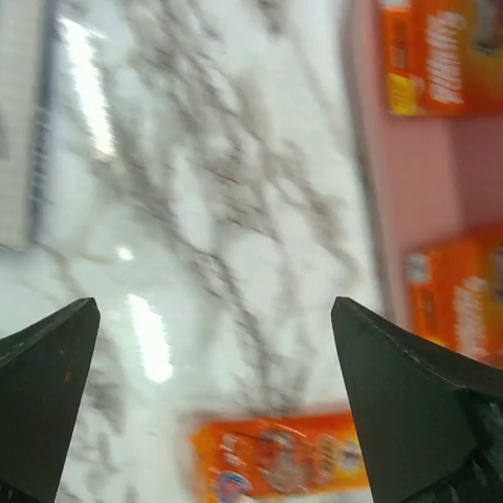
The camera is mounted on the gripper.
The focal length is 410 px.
you're the gripper. is the orange pack at x=461, y=57 less than 200 mm from your fingertips? (yes/no) Answer: no
